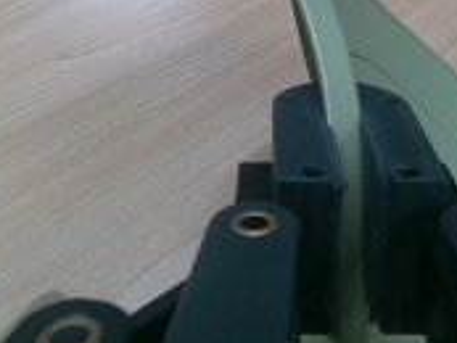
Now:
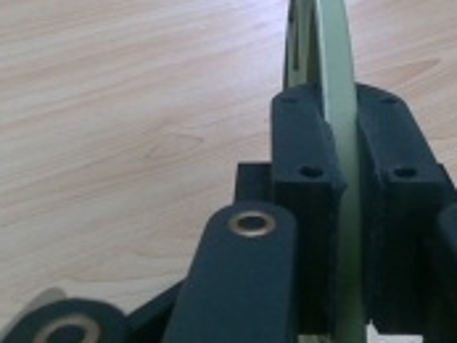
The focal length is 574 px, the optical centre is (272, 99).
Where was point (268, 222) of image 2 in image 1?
on the gripper
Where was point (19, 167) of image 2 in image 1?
out of view
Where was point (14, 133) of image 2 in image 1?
out of view
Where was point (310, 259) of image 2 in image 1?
on the gripper
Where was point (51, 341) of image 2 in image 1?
on the gripper
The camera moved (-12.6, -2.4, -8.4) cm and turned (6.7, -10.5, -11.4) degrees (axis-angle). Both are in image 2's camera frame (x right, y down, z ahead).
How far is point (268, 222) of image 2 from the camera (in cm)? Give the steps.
Match in image 1: it moves with the camera, so can't triangulate
Estimated depth ≈ 7.4 cm
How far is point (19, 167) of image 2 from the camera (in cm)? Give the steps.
Match in image 1: out of view, so can't triangulate
Estimated depth ≈ 28.6 cm
